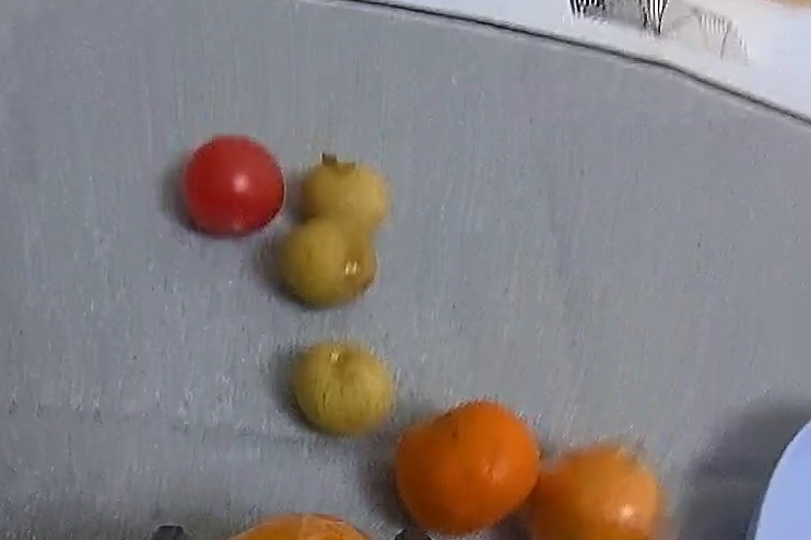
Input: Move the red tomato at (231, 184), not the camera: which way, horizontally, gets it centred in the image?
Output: Right
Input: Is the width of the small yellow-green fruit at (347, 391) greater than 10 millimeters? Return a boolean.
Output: True
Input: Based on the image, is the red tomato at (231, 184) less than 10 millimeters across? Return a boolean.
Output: False
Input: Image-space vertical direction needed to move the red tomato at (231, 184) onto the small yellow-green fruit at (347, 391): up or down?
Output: Down
